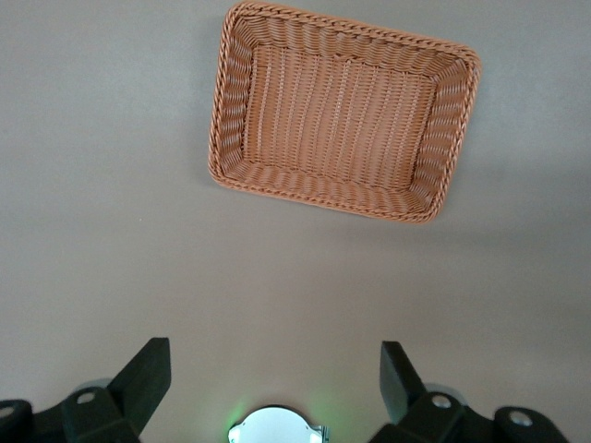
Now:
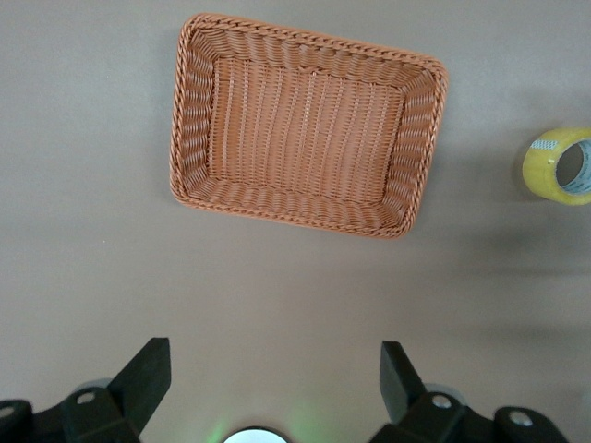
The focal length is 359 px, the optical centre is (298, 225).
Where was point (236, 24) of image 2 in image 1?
[278, 11]
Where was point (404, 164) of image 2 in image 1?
[433, 152]
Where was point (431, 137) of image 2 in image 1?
[462, 125]
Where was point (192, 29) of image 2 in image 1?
[236, 15]
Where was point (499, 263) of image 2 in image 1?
[523, 253]
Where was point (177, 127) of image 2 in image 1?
[217, 110]
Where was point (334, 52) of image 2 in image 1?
[370, 40]
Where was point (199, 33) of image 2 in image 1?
[242, 20]
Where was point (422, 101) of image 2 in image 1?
[454, 90]
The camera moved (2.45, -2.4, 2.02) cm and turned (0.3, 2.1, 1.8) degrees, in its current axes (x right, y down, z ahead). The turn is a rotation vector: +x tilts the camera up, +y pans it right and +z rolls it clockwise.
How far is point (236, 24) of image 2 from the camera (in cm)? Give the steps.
Same point in image 1: (278, 11)
Lens distortion: small
Corrected for the turn = (278, 11) rotated by (-0.3, -2.1, -1.8) degrees = (258, 14)
Shift in x = 258 - 236 = 22 px
Pixels from centre = 258 - 298 = -40 px
Depth = (focal length * move right - pixels from centre * move ahead) / shift = (359 * 2.45 - (-40) * 2.02) / 22 = (879.55 - (-80.8)) / 22 = 960.35 / 22 = 43.7 cm
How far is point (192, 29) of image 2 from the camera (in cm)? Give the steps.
Same point in image 1: (236, 15)
Lens distortion: small
Corrected for the turn = (236, 15) rotated by (-0.3, -2.1, -1.8) degrees = (216, 18)
Shift in x = 216 - 192 = 24 px
Pixels from centre = 216 - 298 = -82 px
Depth = (focal length * move right - pixels from centre * move ahead) / shift = (359 * 2.45 - (-82) * 2.02) / 24 = (879.55 - (-165.64)) / 24 = 1045.19 / 24 = 43.5 cm
